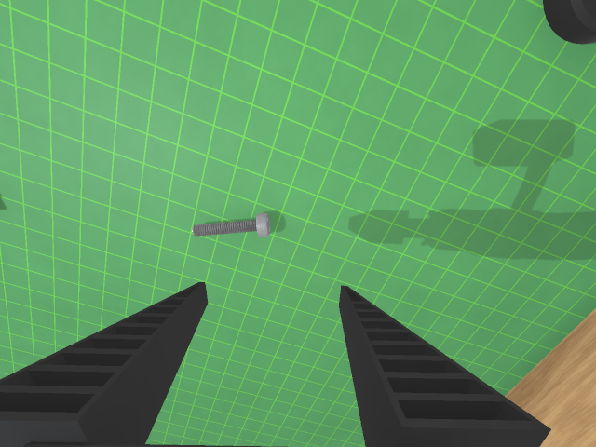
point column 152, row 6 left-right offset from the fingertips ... Left: 10.0 centimetres.
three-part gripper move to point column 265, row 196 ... Left: 2.0 centimetres, up: 2.0 centimetres, forward: 12.5 centimetres.
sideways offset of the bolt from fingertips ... Left: 4.8 centimetres.
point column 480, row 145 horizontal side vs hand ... Right.
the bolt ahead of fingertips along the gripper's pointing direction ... 10.9 centimetres.
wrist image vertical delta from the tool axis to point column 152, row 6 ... Up: 16.8 centimetres.
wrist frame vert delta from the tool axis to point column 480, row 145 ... Up: 6.8 centimetres.
